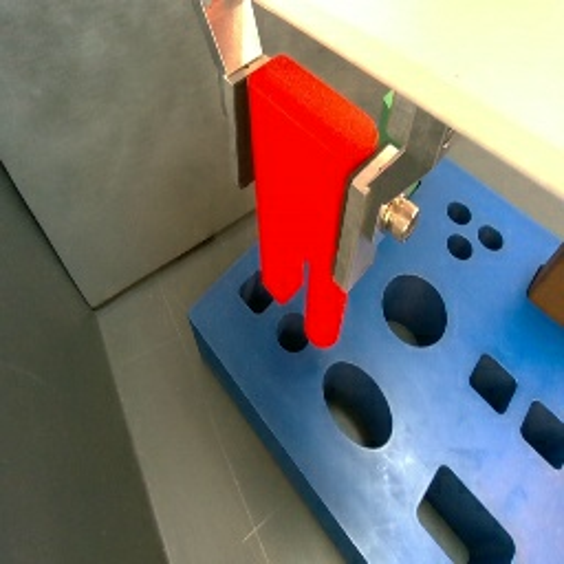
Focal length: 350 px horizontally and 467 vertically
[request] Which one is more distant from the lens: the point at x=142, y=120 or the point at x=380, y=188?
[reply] the point at x=142, y=120
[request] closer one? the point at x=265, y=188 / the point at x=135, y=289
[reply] the point at x=265, y=188
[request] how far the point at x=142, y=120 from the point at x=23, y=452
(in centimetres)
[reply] around 20.0 centimetres
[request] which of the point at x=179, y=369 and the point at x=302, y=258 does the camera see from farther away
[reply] the point at x=179, y=369
